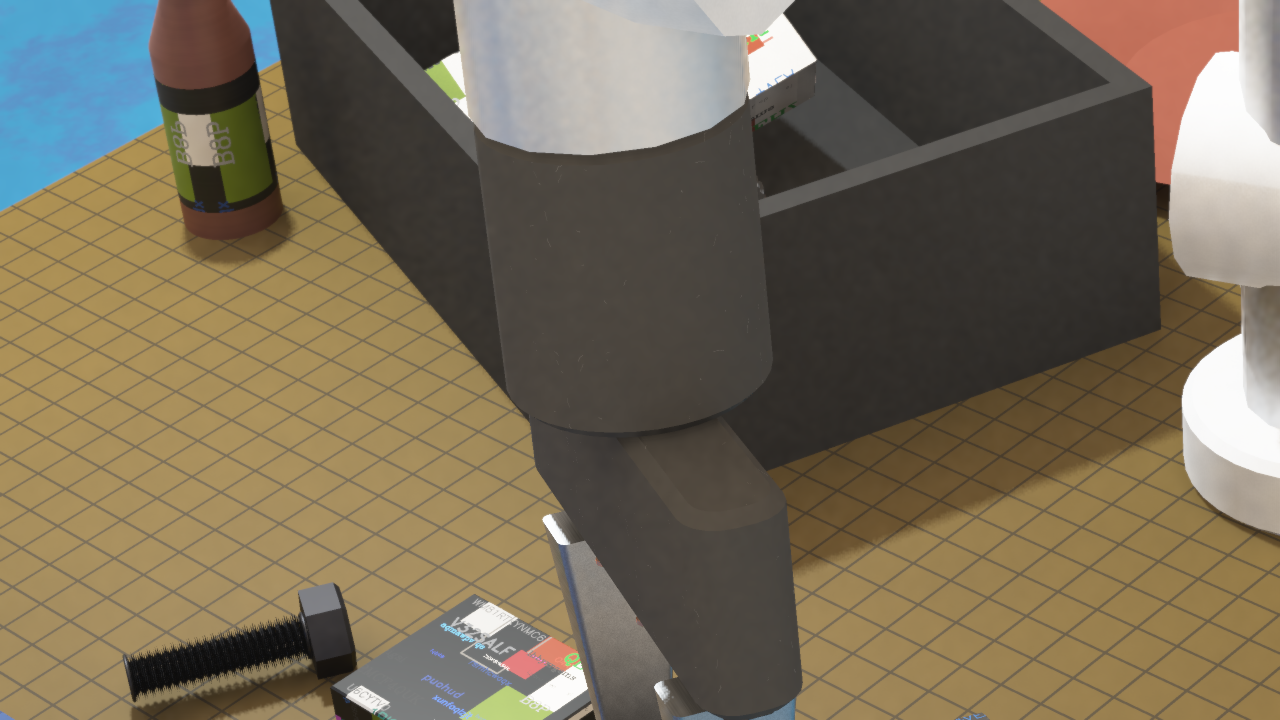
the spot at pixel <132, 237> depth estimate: 6ft.
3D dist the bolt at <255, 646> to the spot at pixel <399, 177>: 1ft.
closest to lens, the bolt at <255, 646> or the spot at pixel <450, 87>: The bolt at <255, 646>.
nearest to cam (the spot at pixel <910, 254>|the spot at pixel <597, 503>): The spot at pixel <597, 503>.
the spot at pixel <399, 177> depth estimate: 5ft.
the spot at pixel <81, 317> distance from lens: 6ft.
